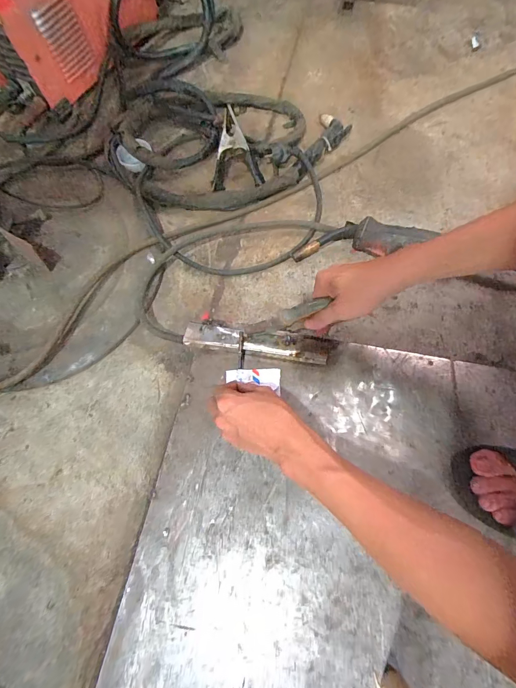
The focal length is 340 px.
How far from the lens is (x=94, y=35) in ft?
2.332

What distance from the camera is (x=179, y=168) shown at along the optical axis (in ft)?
2.195

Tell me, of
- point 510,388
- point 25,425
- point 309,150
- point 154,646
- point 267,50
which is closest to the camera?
point 154,646

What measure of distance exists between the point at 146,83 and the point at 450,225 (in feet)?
2.349

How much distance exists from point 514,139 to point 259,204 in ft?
1.691

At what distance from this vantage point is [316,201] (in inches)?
25.10

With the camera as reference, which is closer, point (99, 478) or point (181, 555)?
point (181, 555)

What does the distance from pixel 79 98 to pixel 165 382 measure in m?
0.663

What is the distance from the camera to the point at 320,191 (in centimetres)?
63.3

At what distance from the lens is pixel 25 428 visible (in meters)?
0.508

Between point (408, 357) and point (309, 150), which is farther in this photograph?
point (309, 150)

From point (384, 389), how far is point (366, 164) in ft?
1.485

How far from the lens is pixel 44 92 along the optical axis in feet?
2.300

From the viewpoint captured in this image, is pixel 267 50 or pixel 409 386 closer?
pixel 409 386

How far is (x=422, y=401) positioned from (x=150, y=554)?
39.2 centimetres

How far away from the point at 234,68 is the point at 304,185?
36.7 centimetres

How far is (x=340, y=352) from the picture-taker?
485 millimetres

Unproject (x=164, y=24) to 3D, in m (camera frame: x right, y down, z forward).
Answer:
(-0.214, -0.727, 0.782)

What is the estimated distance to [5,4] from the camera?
22.66 inches

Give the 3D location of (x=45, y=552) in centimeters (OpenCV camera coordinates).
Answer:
(-27.6, 26.9, 44.8)

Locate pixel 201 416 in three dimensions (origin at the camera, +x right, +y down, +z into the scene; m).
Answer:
(-0.077, 0.099, 0.472)

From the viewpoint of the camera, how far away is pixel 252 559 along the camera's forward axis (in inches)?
15.80

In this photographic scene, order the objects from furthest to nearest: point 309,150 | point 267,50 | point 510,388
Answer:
point 267,50
point 309,150
point 510,388
